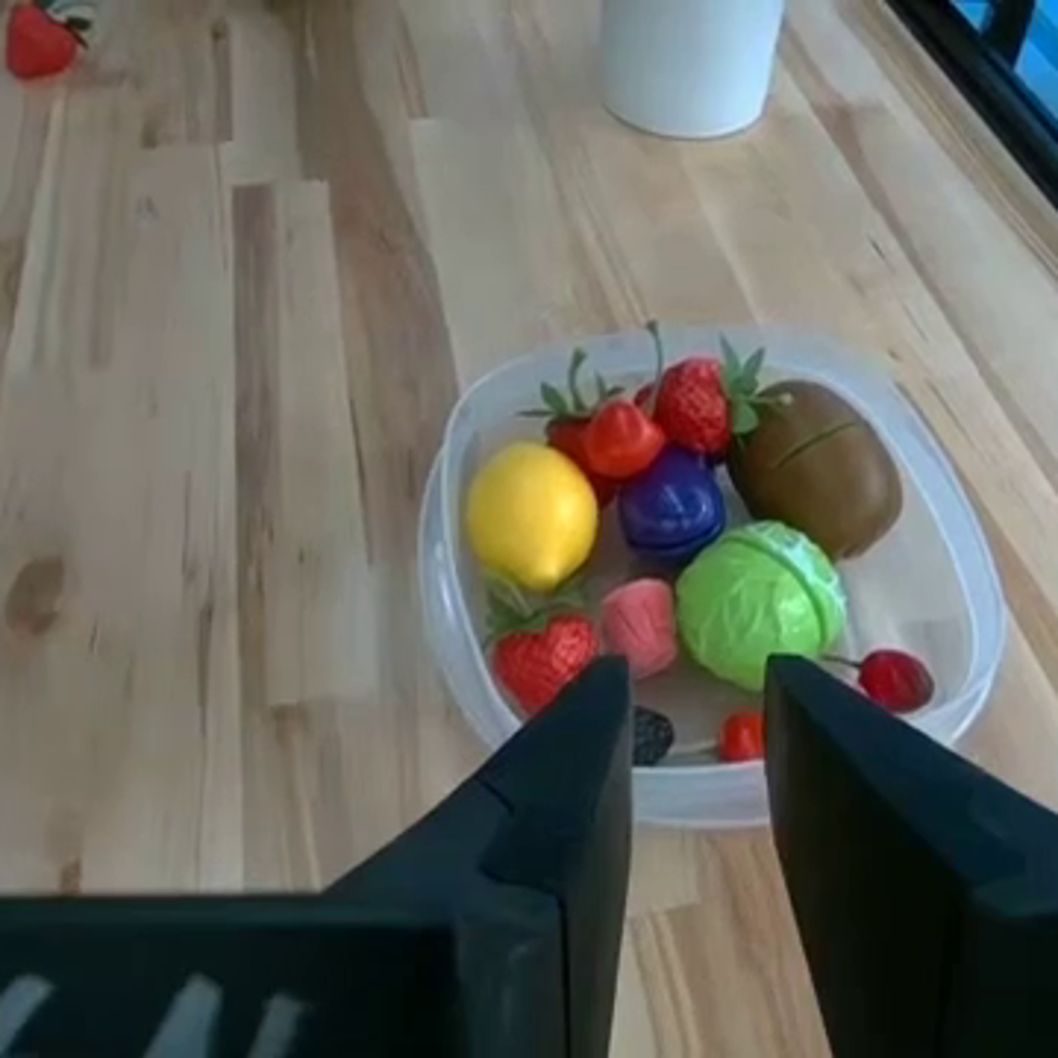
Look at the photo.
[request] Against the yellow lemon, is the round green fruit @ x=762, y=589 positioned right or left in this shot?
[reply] Right
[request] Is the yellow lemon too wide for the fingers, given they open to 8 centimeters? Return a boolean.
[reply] False
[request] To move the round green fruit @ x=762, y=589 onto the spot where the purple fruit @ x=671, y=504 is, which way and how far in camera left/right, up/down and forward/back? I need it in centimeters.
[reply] 2.6 centimeters to the left, 2.6 centimeters up, 2.4 centimeters forward
